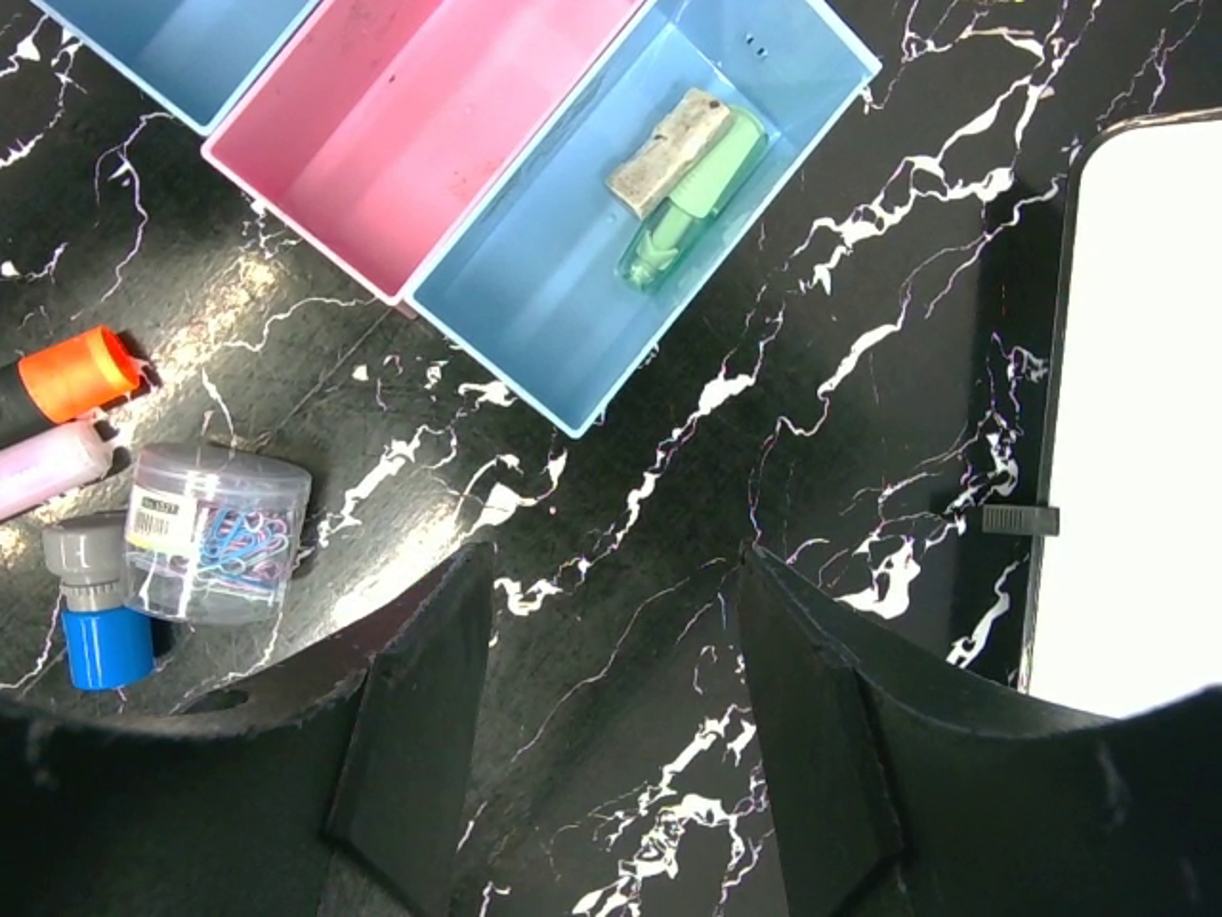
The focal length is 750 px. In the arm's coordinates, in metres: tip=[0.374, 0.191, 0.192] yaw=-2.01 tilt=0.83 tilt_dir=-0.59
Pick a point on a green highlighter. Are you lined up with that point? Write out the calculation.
Green highlighter: at (715, 180)
Spot straight below the gripper: (549, 492)
Gap right in the image ≈ 0.068 m
Gap up in the image ≈ 0.128 m
Image right, in the arm's axes = (cos(yaw), sin(yaw)) = (cos(-2.01), sin(-2.01)) = (-0.425, -0.905)
Image up, in the arm's axes = (-sin(yaw), cos(yaw)) = (0.905, -0.425)
Move = gap right * image right + gap up * image up = 0.068 * (-0.425, -0.905) + 0.128 * (0.905, -0.425) = (0.087, -0.116) m
Target = tip + move = (0.374, 0.191) + (0.087, -0.116) = (0.461, 0.075) m
Distance to move = sqrt(0.087^2 + (-0.116)^2) = 0.145 m
Lined up (within 0.02 m)? 0.145 >= 0.02, so no
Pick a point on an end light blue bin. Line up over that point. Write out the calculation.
End light blue bin: at (527, 291)
Spot straight below the gripper: (549, 492)
Gap right in the image ≈ -0.008 m
Gap up in the image ≈ 0.085 m
Image right, in the arm's axes = (cos(yaw), sin(yaw)) = (cos(-2.01), sin(-2.01)) = (-0.425, -0.905)
Image up, in the arm's axes = (-sin(yaw), cos(yaw)) = (0.905, -0.425)
Move = gap right * image right + gap up * image up = -0.008 * (-0.425, -0.905) + 0.085 * (0.905, -0.425) = (0.080, -0.029) m
Target = tip + move = (0.374, 0.191) + (0.080, -0.029) = (0.454, 0.162) m
Distance to move = sqrt(0.080^2 + (-0.029)^2) = 0.085 m
Lined up before the move (within 0.02 m)? 0.085 >= 0.02, so no
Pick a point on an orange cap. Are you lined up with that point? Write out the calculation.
Orange cap: at (86, 371)
Spot straight below the gripper: (549, 492)
Gap right in the image ≈ -0.175 m
Gap up in the image ≈ 0.052 m
Image right, in the arm's axes = (cos(yaw), sin(yaw)) = (cos(-2.01), sin(-2.01)) = (-0.425, -0.905)
Image up, in the arm's axes = (-sin(yaw), cos(yaw)) = (0.905, -0.425)
Move = gap right * image right + gap up * image up = -0.175 * (-0.425, -0.905) + 0.052 * (0.905, -0.425) = (0.121, 0.136) m
Target = tip + move = (0.374, 0.191) + (0.121, 0.136) = (0.495, 0.327) m
Distance to move = sqrt(0.121^2 + 0.136^2) = 0.182 m
Lined up (within 0.02 m)? 0.182 >= 0.02, so no
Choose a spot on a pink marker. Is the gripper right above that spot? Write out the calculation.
Pink marker: at (62, 459)
Spot straight below the gripper: (549, 492)
Gap right in the image ≈ -0.187 m
Gap up in the image ≈ 0.018 m
Image right, in the arm's axes = (cos(yaw), sin(yaw)) = (cos(-2.01), sin(-2.01)) = (-0.425, -0.905)
Image up, in the arm's axes = (-sin(yaw), cos(yaw)) = (0.905, -0.425)
Move = gap right * image right + gap up * image up = -0.187 * (-0.425, -0.905) + 0.018 * (0.905, -0.425) = (0.096, 0.162) m
Target = tip + move = (0.374, 0.191) + (0.096, 0.162) = (0.470, 0.353) m
Distance to move = sqrt(0.096^2 + 0.162^2) = 0.188 m
Lined up (within 0.02 m)? 0.188 >= 0.02, so no
